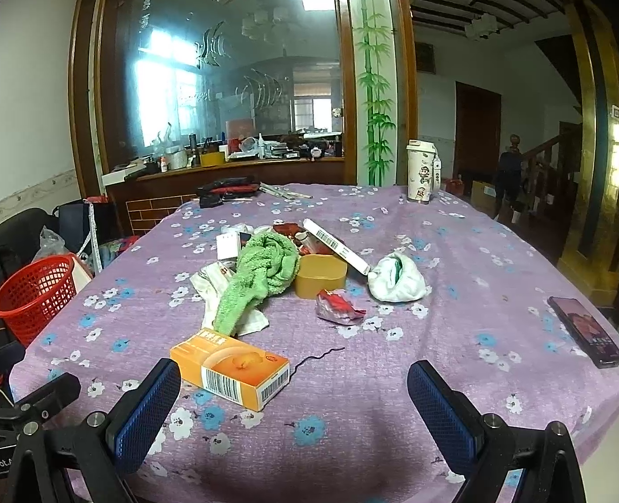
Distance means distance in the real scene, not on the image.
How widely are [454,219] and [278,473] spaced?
2.094ft

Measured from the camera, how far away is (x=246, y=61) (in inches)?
39.60

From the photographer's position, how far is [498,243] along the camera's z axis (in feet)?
1.598

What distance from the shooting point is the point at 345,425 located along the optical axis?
0.161 m

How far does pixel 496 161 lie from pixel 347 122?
4.380m

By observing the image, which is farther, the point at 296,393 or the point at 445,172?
the point at 445,172

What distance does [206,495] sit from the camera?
0.113 meters

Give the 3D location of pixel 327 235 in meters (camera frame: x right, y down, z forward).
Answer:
(0.024, -0.021, 0.362)

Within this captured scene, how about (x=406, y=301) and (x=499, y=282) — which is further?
(x=499, y=282)

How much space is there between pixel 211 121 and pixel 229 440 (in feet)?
4.292

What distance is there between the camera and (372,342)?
0.256m

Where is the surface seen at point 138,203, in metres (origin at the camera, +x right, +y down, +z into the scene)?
(-0.841, -0.263, 1.155)

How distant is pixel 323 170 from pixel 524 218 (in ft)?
9.221

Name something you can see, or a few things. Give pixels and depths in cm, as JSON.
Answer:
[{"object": "tabletop", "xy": [388, 420], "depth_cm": 16.6}]

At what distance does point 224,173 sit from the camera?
3.421ft

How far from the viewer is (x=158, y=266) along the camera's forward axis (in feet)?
1.368

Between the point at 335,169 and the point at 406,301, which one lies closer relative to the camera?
the point at 406,301

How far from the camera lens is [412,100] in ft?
3.029
